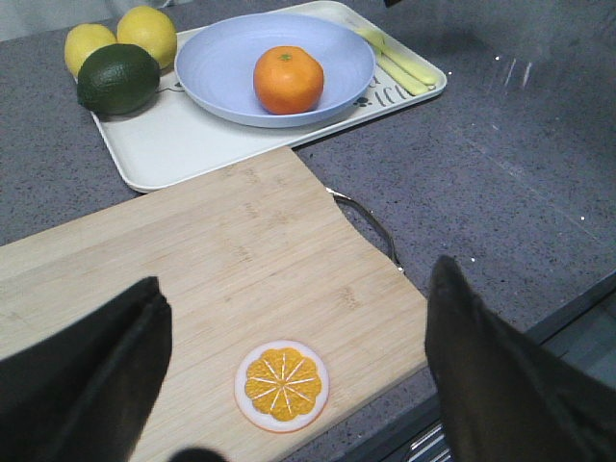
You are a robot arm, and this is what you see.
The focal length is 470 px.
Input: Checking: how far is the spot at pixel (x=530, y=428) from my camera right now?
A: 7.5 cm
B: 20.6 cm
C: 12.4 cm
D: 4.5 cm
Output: A
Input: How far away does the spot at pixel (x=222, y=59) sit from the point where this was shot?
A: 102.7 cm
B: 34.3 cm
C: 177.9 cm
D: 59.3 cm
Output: D
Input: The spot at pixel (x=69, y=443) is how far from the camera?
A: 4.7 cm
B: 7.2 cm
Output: B
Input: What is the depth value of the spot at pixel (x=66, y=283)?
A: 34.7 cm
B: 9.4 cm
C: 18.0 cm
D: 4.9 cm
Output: A
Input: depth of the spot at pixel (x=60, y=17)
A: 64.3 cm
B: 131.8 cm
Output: A
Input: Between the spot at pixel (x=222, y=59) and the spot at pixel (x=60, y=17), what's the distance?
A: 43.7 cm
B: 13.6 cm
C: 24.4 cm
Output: C
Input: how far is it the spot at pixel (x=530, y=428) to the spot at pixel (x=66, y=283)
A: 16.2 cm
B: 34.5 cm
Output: B
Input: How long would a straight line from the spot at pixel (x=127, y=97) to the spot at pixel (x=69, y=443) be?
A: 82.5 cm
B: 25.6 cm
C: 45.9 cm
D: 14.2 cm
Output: C
